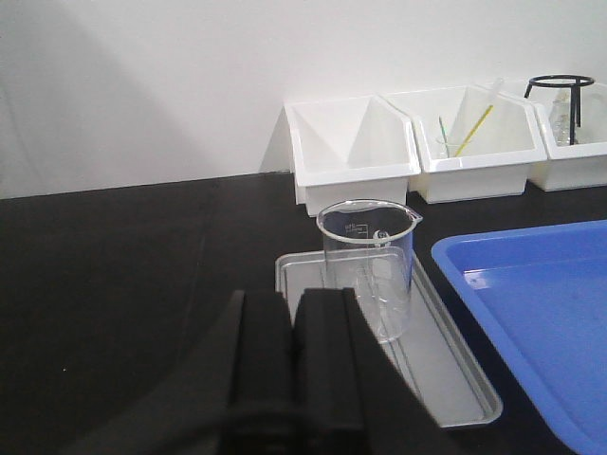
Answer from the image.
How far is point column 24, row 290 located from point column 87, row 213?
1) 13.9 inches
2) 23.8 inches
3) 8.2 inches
3

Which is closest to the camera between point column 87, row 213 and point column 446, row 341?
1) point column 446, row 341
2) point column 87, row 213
1

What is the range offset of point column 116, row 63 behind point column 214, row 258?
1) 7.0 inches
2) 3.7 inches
1

